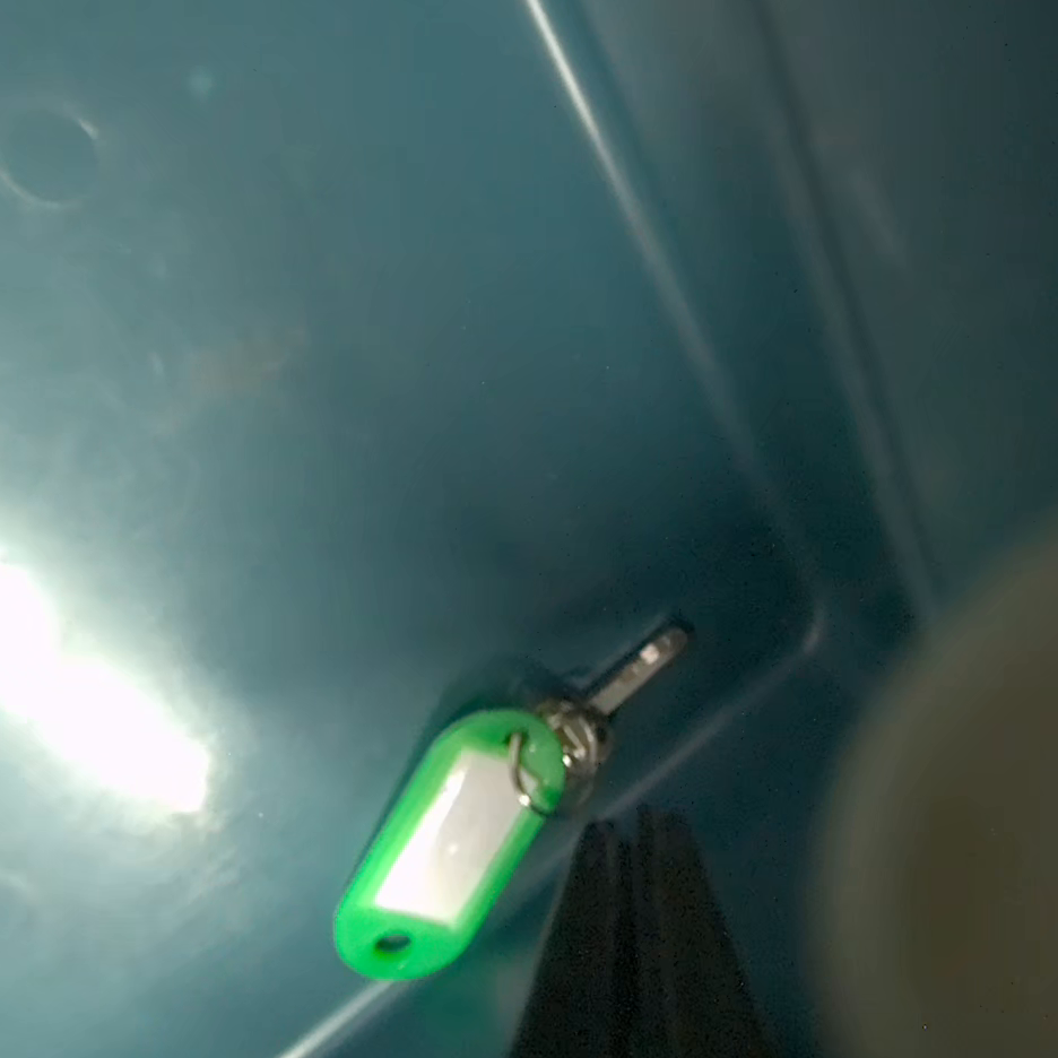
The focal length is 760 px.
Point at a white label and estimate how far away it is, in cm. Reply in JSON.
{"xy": [468, 823], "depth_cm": 11.4}
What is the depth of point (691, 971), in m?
0.067
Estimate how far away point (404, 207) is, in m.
0.101
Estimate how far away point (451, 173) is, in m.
0.102
